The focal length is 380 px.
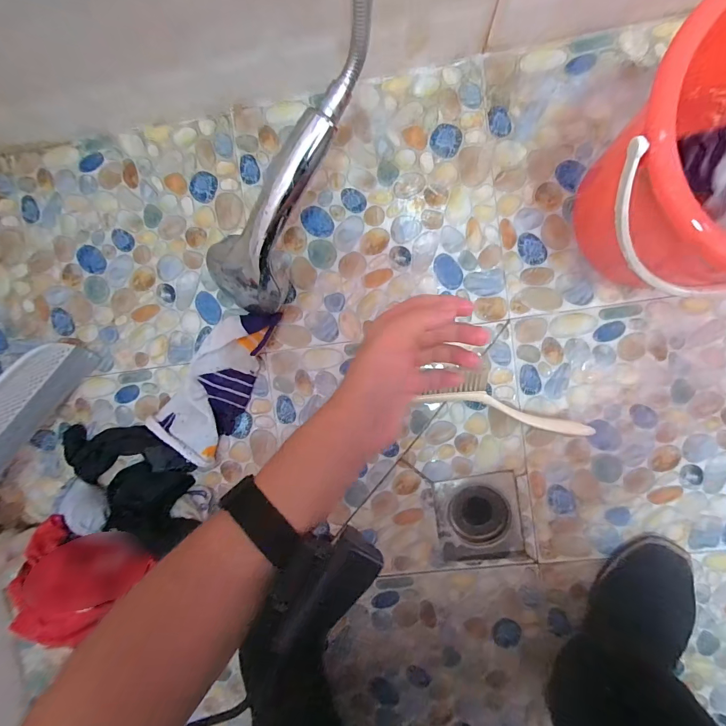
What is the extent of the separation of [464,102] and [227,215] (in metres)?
0.308

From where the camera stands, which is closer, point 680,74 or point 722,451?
point 680,74

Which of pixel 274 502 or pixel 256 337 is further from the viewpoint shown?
pixel 256 337

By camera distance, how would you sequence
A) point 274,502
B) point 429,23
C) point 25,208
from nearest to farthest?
1. point 274,502
2. point 429,23
3. point 25,208

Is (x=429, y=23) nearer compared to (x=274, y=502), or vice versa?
(x=274, y=502)

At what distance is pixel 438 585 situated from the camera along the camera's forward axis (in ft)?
1.565

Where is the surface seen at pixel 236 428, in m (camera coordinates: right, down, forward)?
(-0.160, 0.084, 0.484)

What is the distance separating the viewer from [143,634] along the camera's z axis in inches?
7.58

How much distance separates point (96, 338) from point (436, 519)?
49.2 cm

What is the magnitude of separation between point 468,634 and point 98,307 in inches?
24.68

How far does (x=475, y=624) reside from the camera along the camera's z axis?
477 mm

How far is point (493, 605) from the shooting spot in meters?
0.473

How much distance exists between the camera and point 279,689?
46.5cm

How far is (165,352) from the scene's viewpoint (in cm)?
48.7

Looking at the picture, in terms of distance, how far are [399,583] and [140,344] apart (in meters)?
0.449

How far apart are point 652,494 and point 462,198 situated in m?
0.409

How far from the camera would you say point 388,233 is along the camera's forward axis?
454mm

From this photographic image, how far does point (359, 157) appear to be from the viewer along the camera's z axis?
1.477 ft

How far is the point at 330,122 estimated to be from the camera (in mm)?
316

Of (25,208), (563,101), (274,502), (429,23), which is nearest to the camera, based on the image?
(274,502)

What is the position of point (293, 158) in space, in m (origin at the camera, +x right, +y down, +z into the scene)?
(-0.061, -0.179, 0.332)

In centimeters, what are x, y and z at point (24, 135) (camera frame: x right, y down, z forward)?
(-41.6, -28.0, 46.8)

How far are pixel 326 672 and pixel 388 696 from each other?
0.084m
